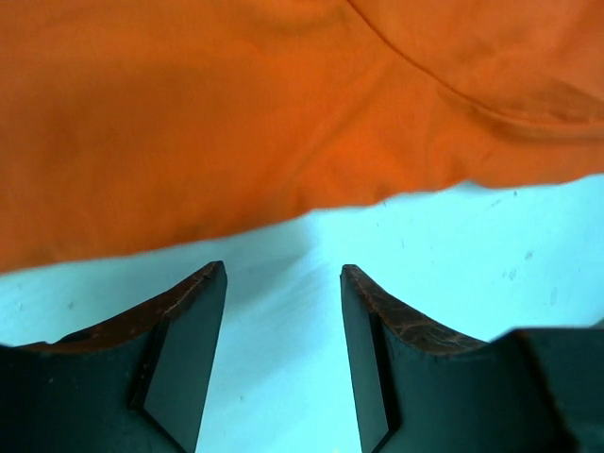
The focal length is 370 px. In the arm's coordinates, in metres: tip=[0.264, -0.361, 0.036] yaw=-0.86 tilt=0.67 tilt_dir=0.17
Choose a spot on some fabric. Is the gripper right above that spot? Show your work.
Fabric: at (164, 123)
Where the gripper would land: (267, 255)
Offset right in the picture ≈ -0.038 m
Offset up in the picture ≈ 0.057 m
Picture right, in the arm's axes = (cos(yaw), sin(yaw)) = (cos(-0.86), sin(-0.86)) = (0.652, -0.758)
Picture up, in the arm's axes = (-sin(yaw), cos(yaw)) = (0.758, 0.652)
Move = offset right · picture right + offset up · picture up = -0.038 · (0.652, -0.758) + 0.057 · (0.758, 0.652) = (0.018, 0.066) m
New position = tip + move = (0.264, -0.361) + (0.018, 0.066) = (0.282, -0.295) m
Distance to move = √(0.018² + 0.066²) = 0.068 m
Lined up (within 0.02 m)? 0.068 ≥ 0.02, so no
